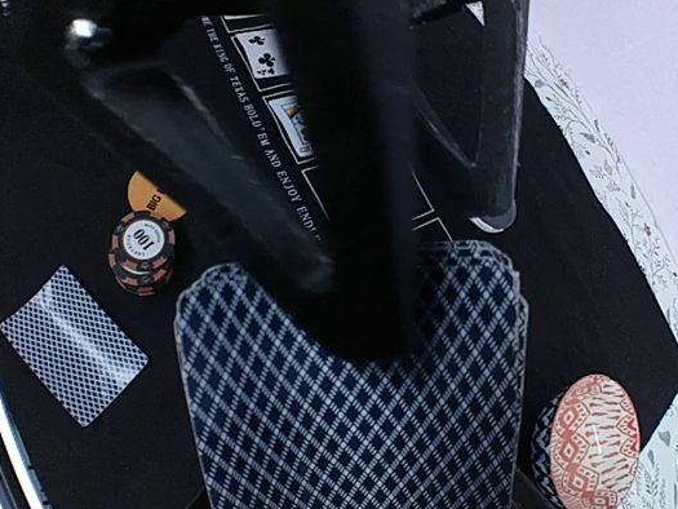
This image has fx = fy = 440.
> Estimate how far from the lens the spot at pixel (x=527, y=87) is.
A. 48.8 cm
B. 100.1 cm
A
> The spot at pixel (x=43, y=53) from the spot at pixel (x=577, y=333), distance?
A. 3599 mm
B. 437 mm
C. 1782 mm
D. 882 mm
B
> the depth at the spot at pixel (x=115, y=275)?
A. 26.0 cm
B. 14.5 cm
A
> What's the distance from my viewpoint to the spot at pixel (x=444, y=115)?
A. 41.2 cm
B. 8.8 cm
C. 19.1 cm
A
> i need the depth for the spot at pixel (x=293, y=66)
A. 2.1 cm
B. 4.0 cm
B
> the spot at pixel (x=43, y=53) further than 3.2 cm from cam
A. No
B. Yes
B
